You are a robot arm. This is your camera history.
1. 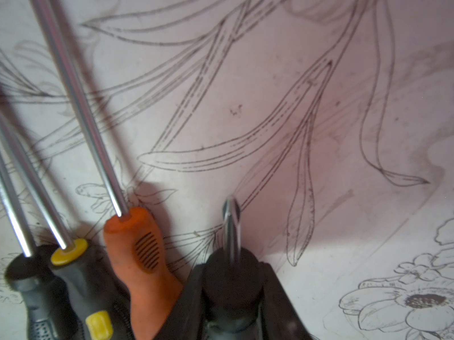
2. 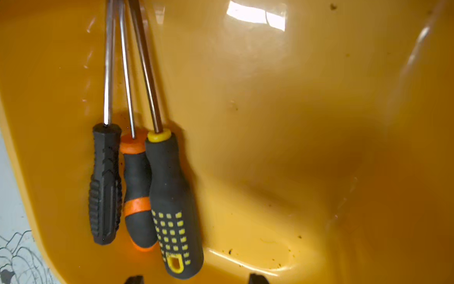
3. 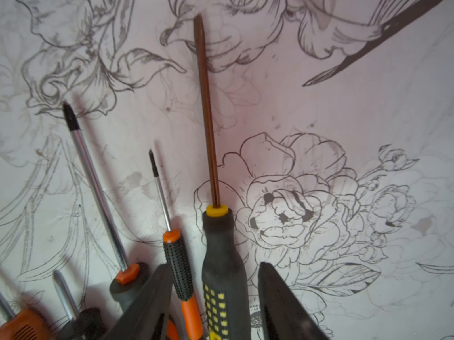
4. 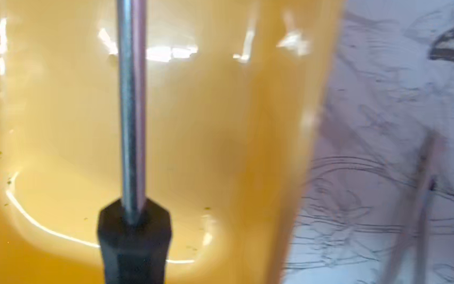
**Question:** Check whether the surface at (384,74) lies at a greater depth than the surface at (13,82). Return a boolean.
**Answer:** true

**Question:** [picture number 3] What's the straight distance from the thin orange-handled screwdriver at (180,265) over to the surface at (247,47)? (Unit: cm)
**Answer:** 12.8

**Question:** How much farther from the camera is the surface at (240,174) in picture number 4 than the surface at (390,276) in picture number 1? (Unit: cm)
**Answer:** 8.8

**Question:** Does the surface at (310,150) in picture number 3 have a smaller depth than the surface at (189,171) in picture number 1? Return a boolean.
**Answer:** false

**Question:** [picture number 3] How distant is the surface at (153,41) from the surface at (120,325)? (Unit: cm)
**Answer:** 11.9

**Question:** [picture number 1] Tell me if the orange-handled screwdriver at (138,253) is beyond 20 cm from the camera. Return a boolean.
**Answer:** false

